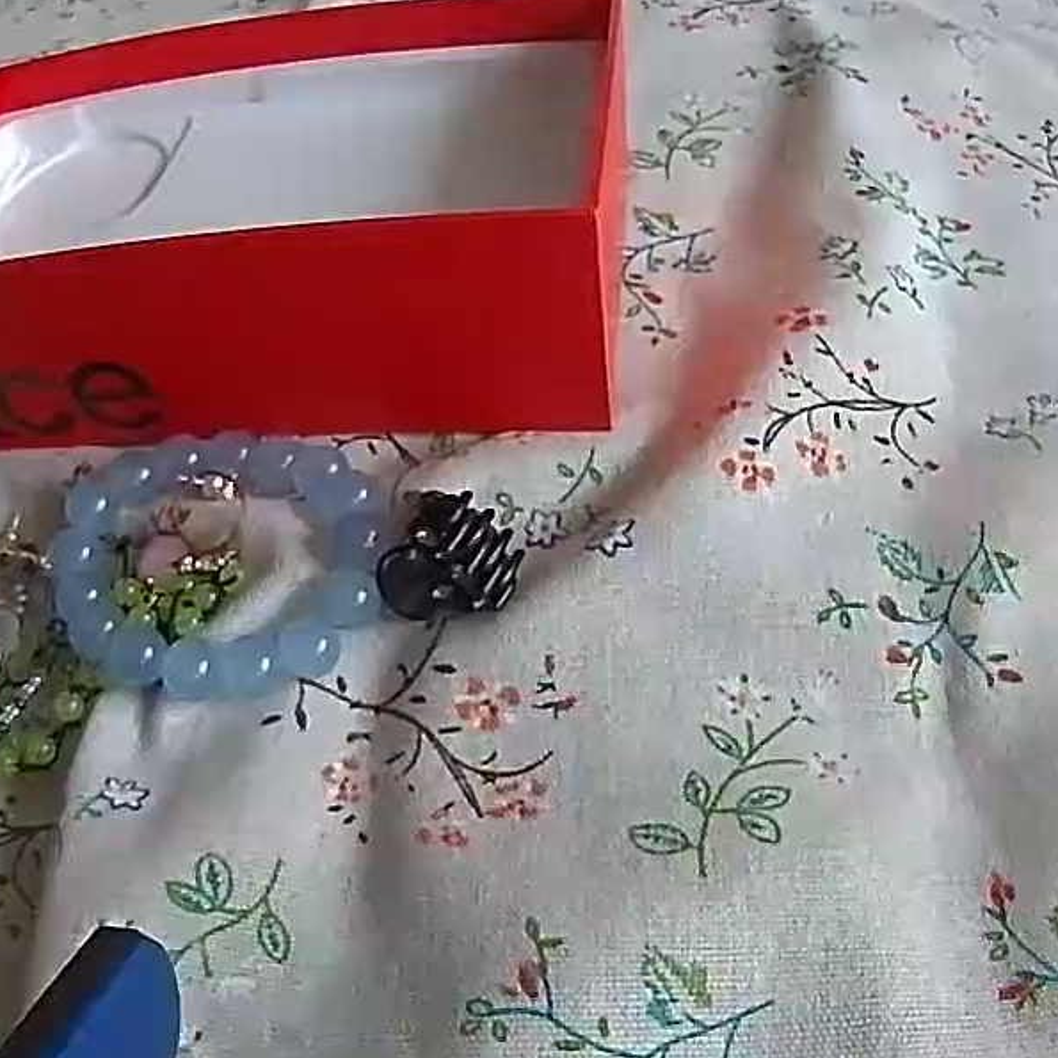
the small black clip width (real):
2.2 centimetres
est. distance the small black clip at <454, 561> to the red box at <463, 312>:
4.7 centimetres
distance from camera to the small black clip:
19.5 centimetres
